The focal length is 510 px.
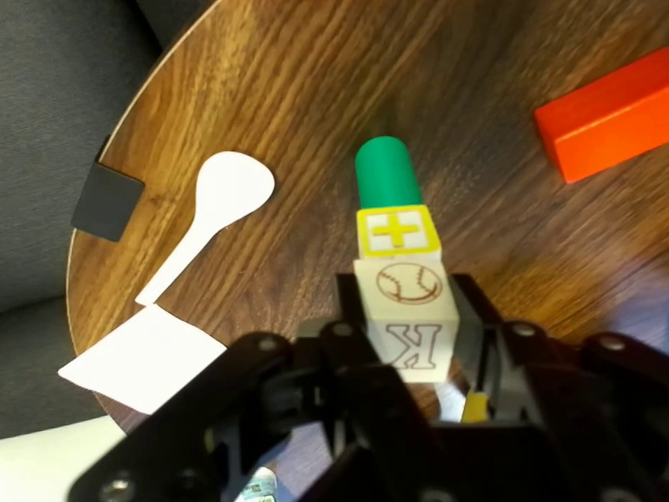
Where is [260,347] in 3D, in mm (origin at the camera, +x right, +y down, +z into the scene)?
(-17, 22, 115)

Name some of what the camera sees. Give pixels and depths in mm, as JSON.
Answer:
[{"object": "red rectangular block", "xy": [621, 118], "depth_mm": 226}]

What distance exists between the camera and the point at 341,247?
0.311 m

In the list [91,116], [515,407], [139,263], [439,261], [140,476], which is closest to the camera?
[140,476]

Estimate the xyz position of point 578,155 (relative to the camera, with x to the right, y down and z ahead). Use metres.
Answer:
(0.110, -0.043, 0.238)

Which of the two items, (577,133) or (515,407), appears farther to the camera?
(577,133)

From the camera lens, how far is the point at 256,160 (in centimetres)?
25.3

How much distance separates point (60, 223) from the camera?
42.12 inches

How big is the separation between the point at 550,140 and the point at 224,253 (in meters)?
0.187

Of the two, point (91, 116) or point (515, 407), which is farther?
point (91, 116)

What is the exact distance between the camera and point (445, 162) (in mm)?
273

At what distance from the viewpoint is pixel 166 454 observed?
8.4 centimetres

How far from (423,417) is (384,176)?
161mm

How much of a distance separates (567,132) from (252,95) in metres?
0.143

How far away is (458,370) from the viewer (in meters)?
0.415

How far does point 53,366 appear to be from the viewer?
3.914 ft

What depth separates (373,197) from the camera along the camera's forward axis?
232 mm

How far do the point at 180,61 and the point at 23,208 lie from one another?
99.1 centimetres
